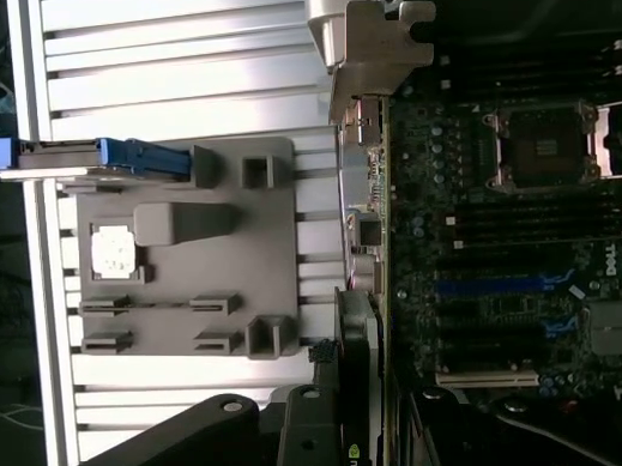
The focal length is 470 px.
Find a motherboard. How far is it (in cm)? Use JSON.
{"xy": [551, 170], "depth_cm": 40.5}
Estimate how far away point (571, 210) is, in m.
0.404
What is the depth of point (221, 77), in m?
0.453
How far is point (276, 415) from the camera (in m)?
0.109
